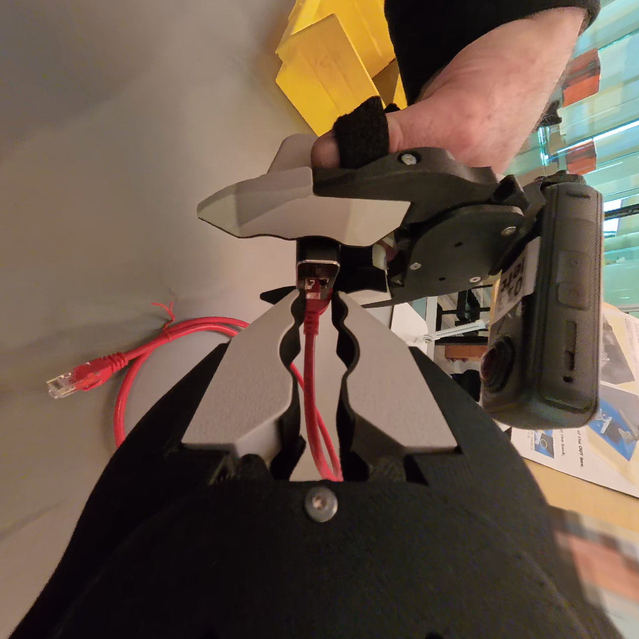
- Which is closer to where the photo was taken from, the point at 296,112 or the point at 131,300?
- the point at 131,300
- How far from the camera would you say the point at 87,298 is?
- 7.3 in
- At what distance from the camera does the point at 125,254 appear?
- 8.0 in
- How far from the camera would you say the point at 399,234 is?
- 5.3 in
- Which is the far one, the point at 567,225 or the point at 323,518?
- the point at 567,225
